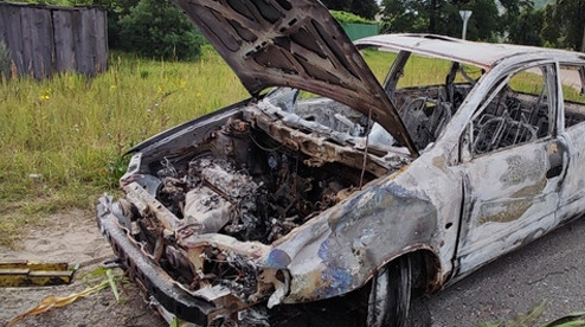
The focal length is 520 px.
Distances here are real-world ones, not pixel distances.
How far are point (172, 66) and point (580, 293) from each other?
31.9 feet

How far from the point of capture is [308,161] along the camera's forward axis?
3.44 meters

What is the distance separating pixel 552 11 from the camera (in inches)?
1639

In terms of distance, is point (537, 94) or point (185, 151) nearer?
point (185, 151)

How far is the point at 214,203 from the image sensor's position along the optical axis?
3.20 metres

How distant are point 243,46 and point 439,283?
210 centimetres

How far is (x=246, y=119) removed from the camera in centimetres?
407

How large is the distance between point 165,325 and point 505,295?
222cm

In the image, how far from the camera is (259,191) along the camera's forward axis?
11.3ft

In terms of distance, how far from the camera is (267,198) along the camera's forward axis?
3.50 meters

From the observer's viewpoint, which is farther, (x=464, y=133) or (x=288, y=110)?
(x=288, y=110)

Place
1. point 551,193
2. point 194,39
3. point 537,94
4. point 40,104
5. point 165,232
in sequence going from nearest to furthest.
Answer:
point 165,232
point 551,193
point 537,94
point 40,104
point 194,39

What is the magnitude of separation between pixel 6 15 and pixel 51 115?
4206 millimetres

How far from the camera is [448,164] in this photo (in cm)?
296

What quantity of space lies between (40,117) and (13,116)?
11.4 inches

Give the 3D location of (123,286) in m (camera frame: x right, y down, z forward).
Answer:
(-1.12, 0.82, 3.64)

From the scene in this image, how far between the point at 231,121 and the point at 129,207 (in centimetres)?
105

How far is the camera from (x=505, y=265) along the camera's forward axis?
3.88m

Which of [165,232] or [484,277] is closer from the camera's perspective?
[165,232]

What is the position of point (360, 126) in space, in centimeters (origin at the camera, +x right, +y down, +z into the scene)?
(58, -31, 436)

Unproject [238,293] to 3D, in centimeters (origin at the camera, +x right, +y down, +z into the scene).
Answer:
(-24, 59, 244)

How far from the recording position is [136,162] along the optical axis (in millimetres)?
3766

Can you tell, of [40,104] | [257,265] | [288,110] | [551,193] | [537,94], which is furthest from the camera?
[40,104]
